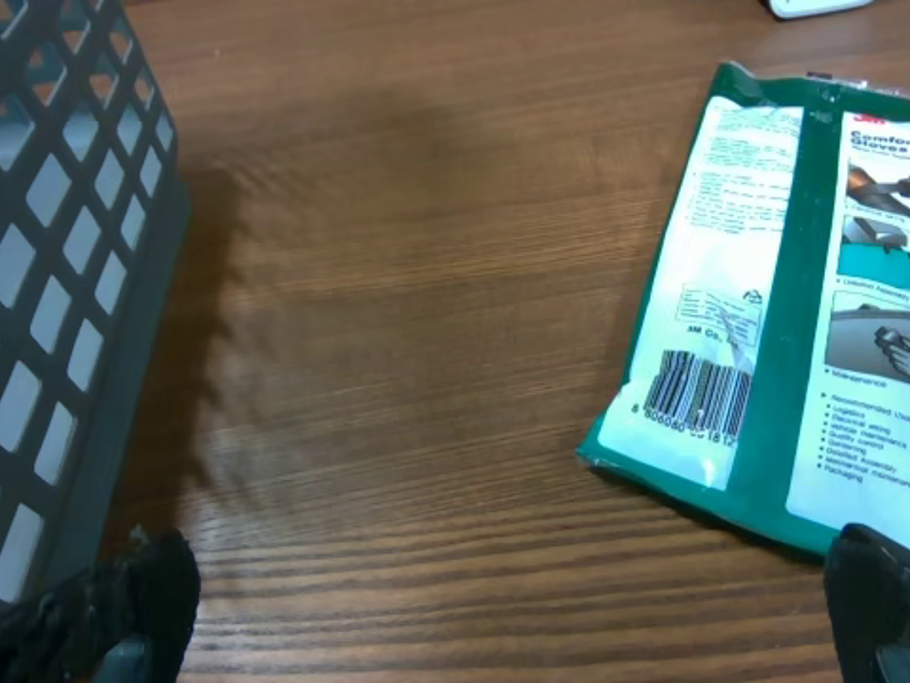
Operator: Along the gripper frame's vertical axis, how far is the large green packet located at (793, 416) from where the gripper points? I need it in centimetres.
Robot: down: 5.2 centimetres
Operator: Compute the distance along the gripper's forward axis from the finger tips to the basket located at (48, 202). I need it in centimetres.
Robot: about 13.9 centimetres
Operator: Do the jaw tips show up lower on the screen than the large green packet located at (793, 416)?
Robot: yep
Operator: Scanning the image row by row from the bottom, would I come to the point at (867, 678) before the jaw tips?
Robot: yep
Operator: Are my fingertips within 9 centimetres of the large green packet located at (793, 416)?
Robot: nope
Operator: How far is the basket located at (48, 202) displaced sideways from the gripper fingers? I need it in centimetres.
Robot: left: 16.1 centimetres
